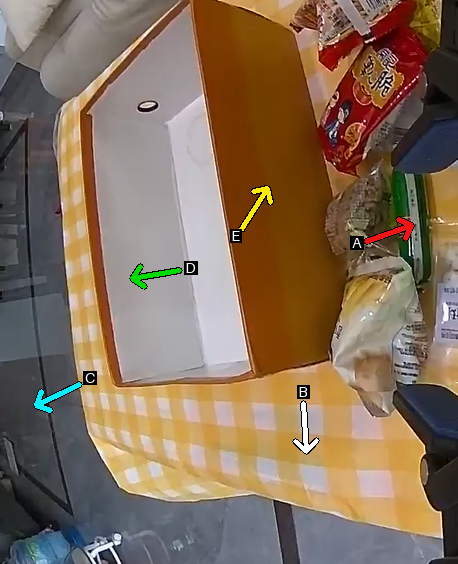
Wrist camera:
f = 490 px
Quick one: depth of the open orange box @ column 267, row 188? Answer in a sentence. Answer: The open orange box @ column 267, row 188 lies at roughly 343 millimetres from the camera.
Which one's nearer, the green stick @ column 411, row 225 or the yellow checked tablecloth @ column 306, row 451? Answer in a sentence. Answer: In the comparison between the green stick @ column 411, row 225 and the yellow checked tablecloth @ column 306, row 451, the closer to the camera is the green stick.
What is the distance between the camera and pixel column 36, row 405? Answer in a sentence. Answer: From the lens, pixel column 36, row 405 is about 2543 millimetres away.
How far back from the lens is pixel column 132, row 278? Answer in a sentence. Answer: Pixel column 132, row 278 appears at a camera distance of 502 millimetres.
